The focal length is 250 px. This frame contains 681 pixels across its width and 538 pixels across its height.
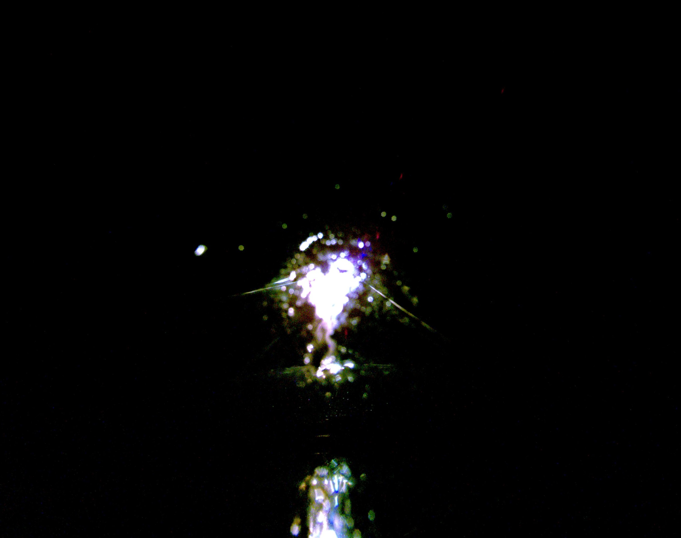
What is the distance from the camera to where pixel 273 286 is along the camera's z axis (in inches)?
1003

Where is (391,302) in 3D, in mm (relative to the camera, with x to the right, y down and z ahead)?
(2141, 1593, 11725)

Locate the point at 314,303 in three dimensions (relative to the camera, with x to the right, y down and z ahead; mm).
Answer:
(-1480, 1690, 12102)

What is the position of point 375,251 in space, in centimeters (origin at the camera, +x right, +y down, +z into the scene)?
(290, -157, 2457)

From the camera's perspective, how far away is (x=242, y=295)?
1772 centimetres

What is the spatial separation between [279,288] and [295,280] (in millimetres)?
14335

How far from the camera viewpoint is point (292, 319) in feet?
25.3

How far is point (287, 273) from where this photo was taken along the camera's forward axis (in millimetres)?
34861

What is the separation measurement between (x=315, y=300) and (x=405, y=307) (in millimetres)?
5121

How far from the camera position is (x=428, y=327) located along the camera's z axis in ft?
21.5

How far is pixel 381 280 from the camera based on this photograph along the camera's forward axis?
95.5ft

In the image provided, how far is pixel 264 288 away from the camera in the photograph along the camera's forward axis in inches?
892

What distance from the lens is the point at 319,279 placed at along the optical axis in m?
34.3

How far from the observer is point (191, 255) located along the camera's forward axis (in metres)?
77.5
